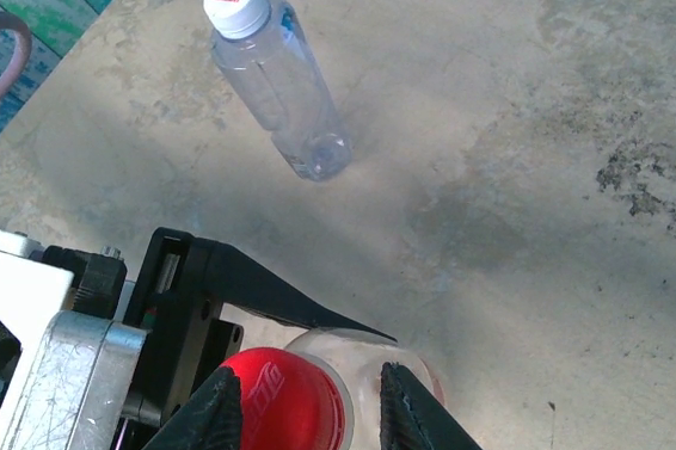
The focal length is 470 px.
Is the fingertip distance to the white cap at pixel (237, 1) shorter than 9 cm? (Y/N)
N

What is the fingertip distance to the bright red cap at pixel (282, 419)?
roughly 1.4 cm

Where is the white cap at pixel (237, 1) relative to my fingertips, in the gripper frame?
4.0 cm left, 6.7 cm up, 20.1 cm forward

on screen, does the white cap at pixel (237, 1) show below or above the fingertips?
above

